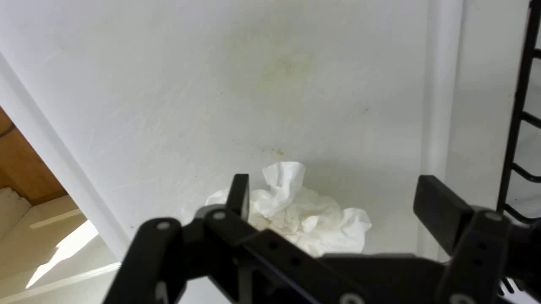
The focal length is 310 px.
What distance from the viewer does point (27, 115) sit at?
0.20m

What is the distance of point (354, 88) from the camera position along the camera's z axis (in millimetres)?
201

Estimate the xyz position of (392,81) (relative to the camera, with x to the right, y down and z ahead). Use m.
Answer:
(0.077, -0.046, 0.200)

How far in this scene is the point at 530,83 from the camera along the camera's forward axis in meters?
0.25

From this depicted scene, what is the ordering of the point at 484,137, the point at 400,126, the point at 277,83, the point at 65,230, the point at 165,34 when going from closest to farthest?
1. the point at 165,34
2. the point at 277,83
3. the point at 400,126
4. the point at 484,137
5. the point at 65,230

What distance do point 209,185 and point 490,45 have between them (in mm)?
230

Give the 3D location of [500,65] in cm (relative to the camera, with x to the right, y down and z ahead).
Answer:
(17.2, -6.6, 23.4)

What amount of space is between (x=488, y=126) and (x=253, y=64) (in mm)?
211

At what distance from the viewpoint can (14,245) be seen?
1.20 metres

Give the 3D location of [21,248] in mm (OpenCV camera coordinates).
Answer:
(-943, 359, 1165)

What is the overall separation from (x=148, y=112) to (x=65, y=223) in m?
1.29

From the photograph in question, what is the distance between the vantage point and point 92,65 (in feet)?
0.60

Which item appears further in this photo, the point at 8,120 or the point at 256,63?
the point at 8,120

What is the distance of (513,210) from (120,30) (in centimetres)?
39.7

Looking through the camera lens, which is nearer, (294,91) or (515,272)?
(515,272)

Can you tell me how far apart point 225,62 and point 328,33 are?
63 mm

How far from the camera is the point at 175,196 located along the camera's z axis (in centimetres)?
23.7

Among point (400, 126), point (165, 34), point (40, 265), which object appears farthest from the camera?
point (40, 265)

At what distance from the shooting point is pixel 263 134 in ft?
0.70

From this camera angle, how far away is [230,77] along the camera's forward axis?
191 millimetres

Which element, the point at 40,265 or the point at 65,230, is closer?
the point at 40,265

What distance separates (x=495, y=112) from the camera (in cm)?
25.6

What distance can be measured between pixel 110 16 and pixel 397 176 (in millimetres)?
220
